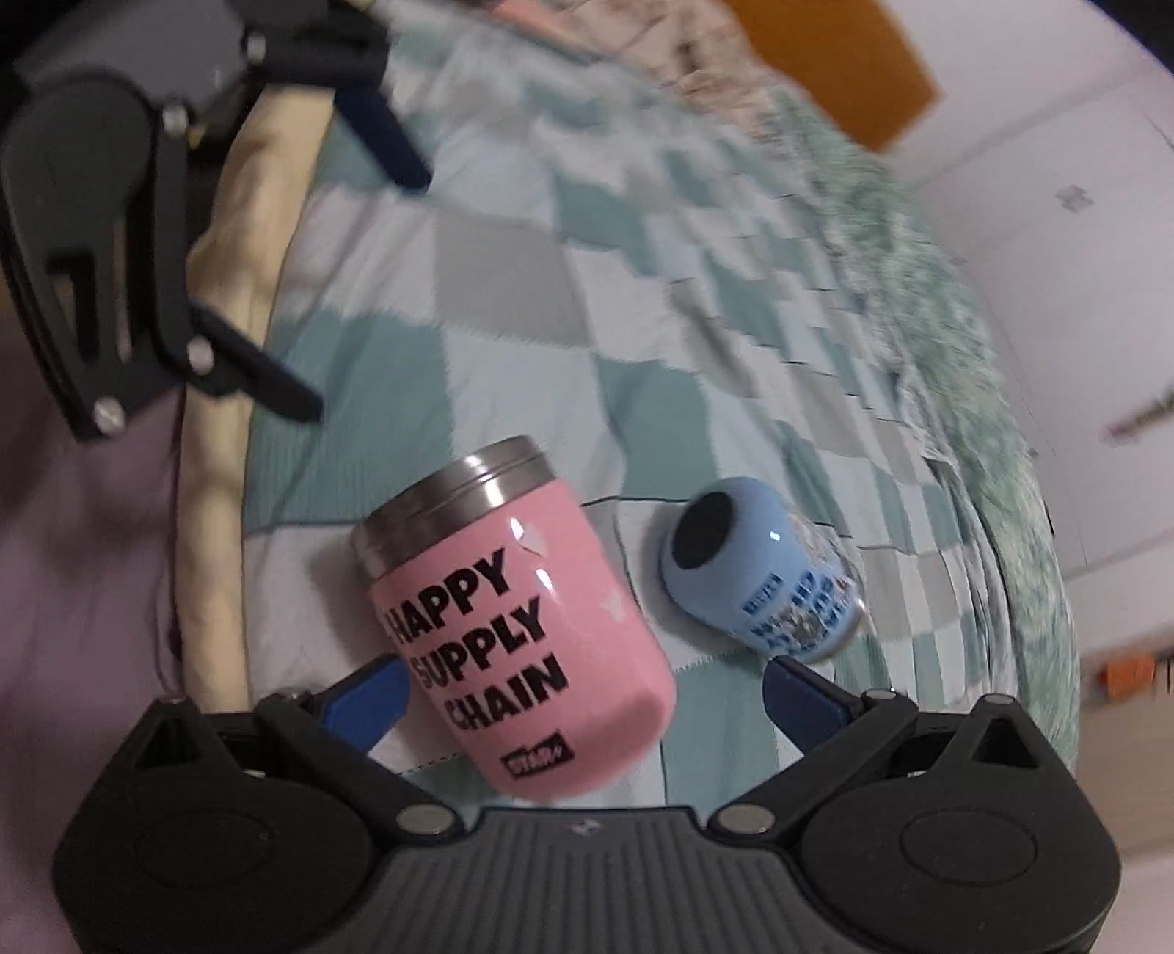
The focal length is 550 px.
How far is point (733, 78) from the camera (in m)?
0.77
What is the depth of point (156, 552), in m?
0.15
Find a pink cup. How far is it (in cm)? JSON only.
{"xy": [522, 631], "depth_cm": 15.8}
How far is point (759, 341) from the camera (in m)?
0.50
